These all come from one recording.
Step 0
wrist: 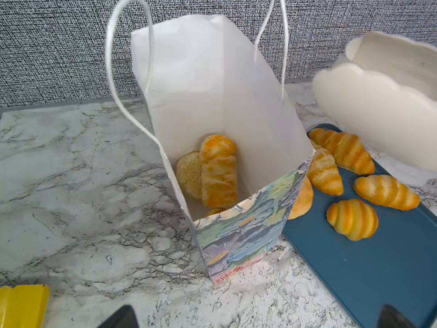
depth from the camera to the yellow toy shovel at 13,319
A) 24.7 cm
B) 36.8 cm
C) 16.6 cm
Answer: B)
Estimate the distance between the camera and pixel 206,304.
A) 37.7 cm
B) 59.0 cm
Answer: A)
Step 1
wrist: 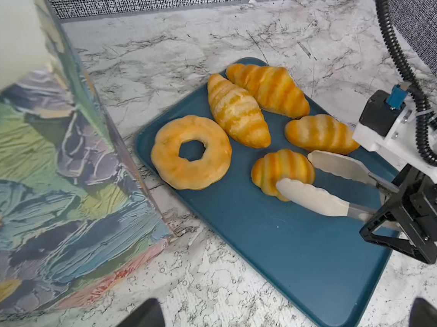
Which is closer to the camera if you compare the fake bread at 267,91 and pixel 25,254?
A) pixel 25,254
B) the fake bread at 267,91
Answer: A)
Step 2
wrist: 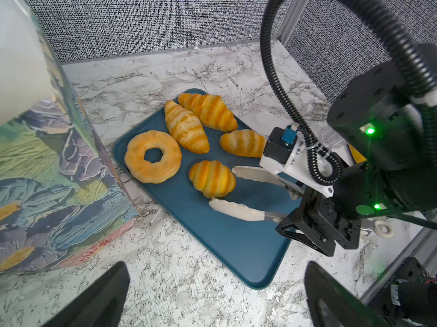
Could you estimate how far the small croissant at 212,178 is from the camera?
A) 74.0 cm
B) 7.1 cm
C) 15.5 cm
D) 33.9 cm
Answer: D)
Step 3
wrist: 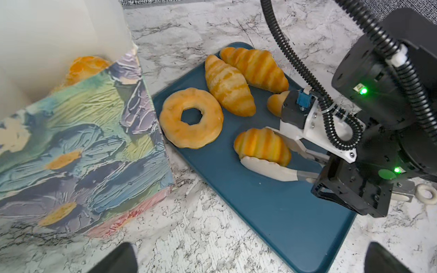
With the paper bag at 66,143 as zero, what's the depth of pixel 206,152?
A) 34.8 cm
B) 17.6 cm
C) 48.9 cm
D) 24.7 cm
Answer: D)
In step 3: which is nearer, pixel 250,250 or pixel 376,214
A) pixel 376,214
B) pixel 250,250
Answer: A)
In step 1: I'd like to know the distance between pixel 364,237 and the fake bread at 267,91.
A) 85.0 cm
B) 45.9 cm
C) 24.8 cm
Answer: C)
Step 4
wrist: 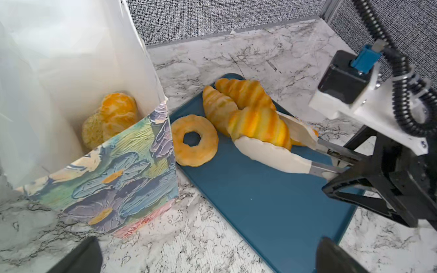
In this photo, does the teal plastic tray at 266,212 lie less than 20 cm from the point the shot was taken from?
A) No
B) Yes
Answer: A)
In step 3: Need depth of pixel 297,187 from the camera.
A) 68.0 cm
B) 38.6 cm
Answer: B)
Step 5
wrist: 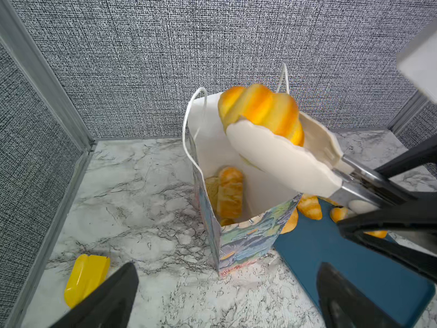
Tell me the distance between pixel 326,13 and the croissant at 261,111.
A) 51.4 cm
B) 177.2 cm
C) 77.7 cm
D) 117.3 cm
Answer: A)
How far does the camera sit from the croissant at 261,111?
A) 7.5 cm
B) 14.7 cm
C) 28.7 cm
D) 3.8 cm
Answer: B)
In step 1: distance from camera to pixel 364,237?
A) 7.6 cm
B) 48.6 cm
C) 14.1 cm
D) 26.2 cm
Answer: D)
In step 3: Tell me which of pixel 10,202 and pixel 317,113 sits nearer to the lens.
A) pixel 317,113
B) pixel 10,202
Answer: B)
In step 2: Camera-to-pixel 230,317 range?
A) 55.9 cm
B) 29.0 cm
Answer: B)
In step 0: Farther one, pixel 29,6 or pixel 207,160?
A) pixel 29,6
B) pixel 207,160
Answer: A)
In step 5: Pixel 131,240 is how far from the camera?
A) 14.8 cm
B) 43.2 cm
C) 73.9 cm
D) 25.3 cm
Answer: B)
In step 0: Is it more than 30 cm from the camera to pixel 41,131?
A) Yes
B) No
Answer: A)
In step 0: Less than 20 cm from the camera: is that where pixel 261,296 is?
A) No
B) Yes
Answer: A)
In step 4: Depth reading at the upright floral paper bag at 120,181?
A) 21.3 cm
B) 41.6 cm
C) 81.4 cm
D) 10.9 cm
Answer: A)
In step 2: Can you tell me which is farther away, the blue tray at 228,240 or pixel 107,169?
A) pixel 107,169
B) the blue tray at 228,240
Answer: B)
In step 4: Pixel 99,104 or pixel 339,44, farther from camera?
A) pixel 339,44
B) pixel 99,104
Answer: A)
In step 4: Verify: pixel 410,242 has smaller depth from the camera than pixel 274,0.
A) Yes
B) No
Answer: A)
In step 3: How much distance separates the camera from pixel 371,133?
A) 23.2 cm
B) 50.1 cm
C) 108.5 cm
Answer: A)
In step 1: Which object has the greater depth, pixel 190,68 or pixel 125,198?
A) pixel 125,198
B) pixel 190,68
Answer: B)
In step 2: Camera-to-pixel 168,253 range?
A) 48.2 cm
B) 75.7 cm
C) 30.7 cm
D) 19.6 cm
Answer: C)
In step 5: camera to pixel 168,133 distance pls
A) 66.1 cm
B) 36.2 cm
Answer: A)
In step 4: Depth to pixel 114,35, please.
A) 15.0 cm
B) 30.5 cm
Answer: B)
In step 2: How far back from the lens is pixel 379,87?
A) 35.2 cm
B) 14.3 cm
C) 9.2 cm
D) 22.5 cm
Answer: B)
